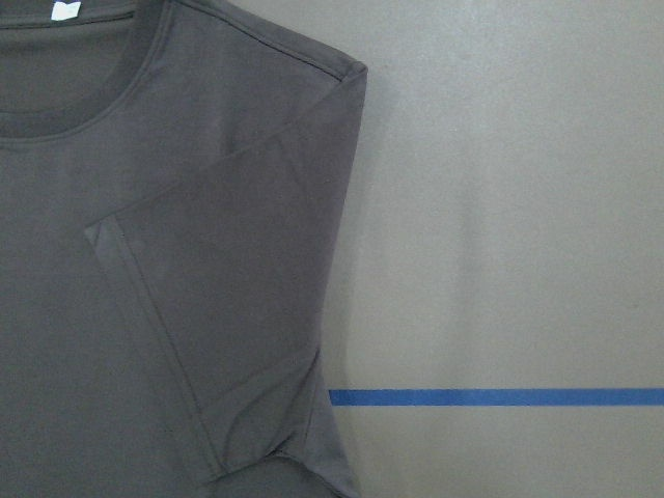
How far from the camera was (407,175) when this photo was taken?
0.29 metres

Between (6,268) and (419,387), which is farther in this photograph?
(6,268)

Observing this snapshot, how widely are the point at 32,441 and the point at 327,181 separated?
0.25 meters

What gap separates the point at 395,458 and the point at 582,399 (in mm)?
114

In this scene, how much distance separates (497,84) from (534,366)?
0.555ft

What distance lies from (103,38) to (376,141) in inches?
7.55

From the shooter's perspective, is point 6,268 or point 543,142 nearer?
point 543,142

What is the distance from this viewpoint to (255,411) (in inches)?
11.46

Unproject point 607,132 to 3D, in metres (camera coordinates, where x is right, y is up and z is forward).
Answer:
(0.161, 0.068, 0.281)

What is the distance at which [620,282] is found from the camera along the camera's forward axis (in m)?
0.28

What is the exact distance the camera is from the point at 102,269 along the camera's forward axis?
30.7cm

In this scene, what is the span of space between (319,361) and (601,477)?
17.5 centimetres

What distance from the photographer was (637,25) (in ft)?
0.93

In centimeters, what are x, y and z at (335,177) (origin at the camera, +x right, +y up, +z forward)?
(0.1, 4.3, 29.5)

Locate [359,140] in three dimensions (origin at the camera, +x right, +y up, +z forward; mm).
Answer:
(16, 66, 296)

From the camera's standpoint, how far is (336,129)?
29.6 centimetres

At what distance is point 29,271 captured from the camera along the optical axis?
0.31m

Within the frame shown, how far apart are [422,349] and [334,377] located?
56mm

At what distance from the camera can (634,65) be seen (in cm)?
28.1

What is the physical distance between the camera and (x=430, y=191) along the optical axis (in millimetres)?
290
